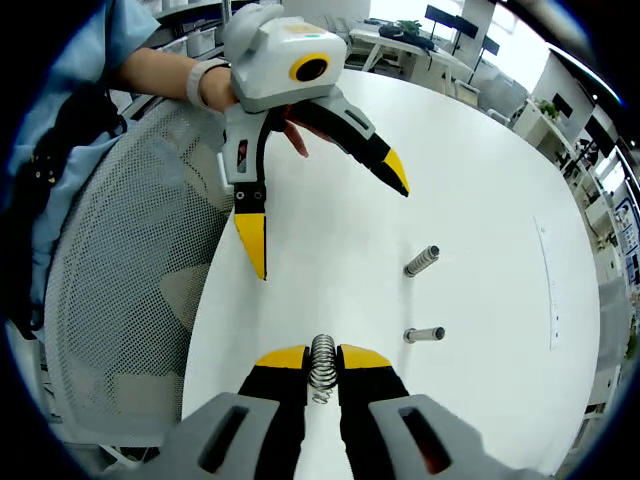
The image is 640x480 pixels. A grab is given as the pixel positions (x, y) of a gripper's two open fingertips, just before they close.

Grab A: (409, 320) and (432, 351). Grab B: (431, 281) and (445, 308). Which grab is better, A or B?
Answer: A

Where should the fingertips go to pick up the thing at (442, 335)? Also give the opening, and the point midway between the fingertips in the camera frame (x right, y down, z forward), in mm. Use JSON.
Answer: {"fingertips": [[409, 359], [436, 311]], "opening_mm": 56, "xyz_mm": [96, 84, 176]}

